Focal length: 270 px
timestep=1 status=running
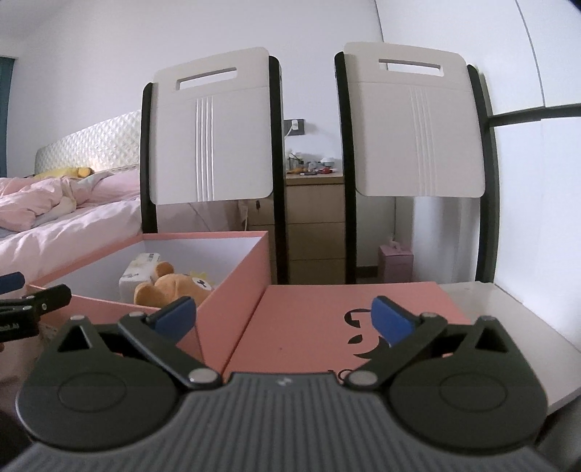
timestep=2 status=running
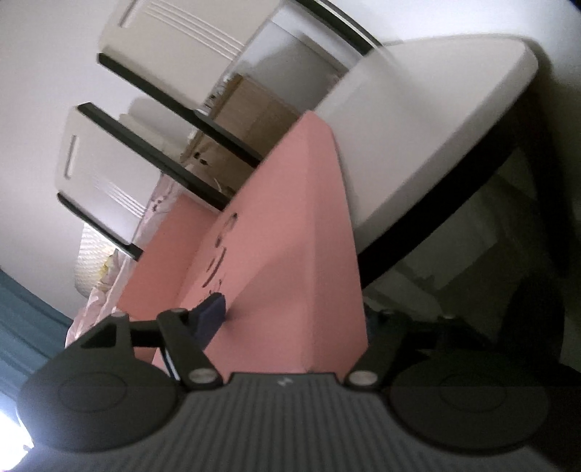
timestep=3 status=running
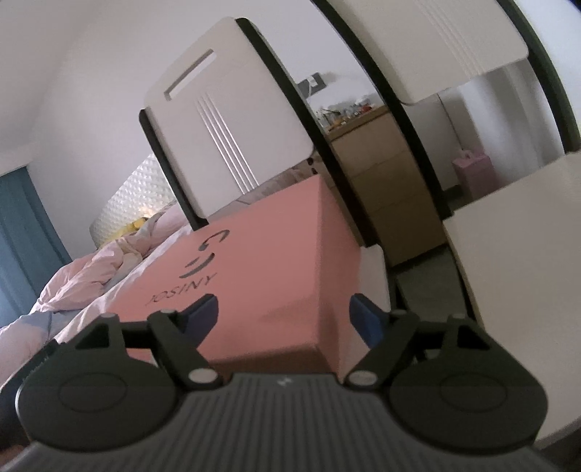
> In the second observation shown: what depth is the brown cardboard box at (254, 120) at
About 0.929 m.
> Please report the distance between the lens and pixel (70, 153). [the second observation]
Looks like 0.548 m.
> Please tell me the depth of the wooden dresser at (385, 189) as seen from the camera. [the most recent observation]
0.853 m from the camera.
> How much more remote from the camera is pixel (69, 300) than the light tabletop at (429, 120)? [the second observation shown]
Around 2.016 m deeper.
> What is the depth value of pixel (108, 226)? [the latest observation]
Around 1.797 m.
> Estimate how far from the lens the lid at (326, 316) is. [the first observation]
0.350 m.
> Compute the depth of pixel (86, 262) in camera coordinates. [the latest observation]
Its depth is about 1.055 m.
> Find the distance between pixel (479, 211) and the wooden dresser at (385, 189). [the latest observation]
Roughly 0.551 m.
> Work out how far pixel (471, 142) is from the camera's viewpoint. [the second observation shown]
Maybe 0.133 m.
